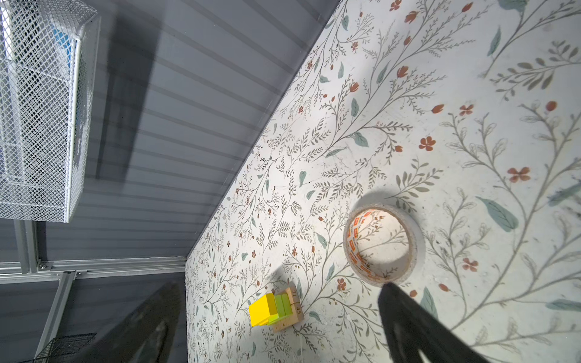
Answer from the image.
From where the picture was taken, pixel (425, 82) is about 10 inches away.
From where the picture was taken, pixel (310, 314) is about 13 inches away.
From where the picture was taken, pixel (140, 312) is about 3 inches away.
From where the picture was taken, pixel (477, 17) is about 9 inches away.
